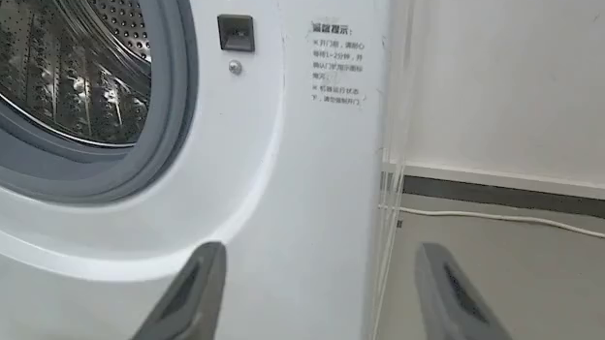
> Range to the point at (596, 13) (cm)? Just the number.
70.5
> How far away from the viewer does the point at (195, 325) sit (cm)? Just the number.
8.2
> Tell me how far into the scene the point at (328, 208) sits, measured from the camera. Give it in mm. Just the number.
339
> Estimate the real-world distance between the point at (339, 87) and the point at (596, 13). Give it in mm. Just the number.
605
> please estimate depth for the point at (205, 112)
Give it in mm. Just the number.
350
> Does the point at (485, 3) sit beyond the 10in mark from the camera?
Yes.
